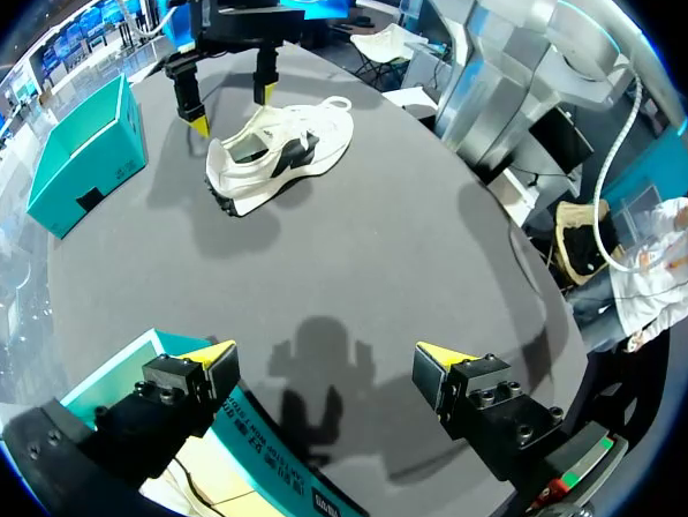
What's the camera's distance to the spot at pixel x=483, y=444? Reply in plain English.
It's roughly 4.7 centimeters from the lens.

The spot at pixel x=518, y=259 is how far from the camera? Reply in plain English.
It's roughly 42.1 centimeters from the lens.

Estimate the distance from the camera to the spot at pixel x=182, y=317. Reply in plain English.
Roughly 28.6 centimeters.

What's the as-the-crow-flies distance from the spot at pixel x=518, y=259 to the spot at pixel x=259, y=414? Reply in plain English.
Roughly 54.4 centimeters.

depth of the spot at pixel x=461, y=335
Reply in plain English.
Somewhere near 34.4 centimeters.

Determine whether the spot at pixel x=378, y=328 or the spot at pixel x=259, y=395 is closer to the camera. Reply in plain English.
That's the spot at pixel x=259, y=395.

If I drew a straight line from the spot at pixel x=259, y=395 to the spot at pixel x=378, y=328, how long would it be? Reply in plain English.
Somewhere around 18.7 centimeters.

